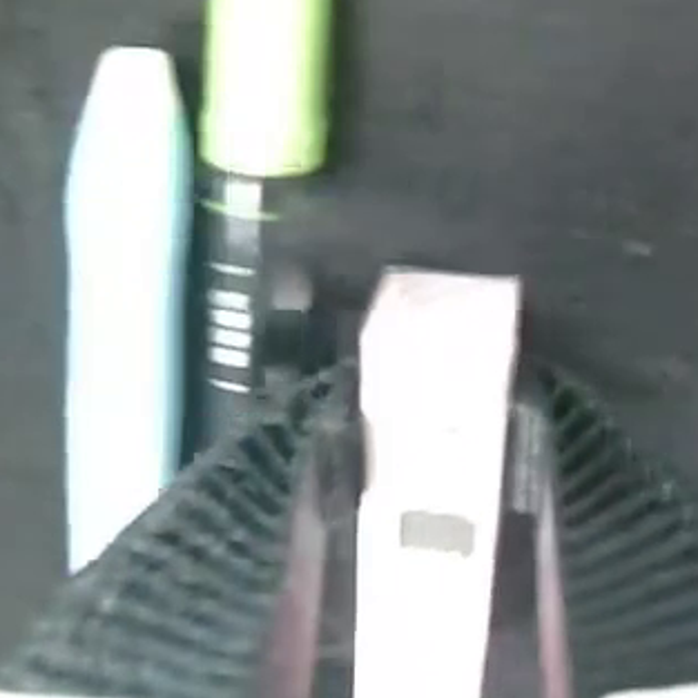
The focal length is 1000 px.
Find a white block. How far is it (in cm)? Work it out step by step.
Location: (406, 340)
Edges: (362, 493), (500, 506)
Span in pixels = sqrt((500 - 362)^2 + (506 - 493)^2) = 139 px
Real span ≈ 1.7 cm
Depth = focal length * real span / span in pixels = 1000 * 1.7 / 139 = 12.2 cm
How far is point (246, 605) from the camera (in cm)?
9.1
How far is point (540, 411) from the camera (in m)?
0.12
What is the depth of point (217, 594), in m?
0.09
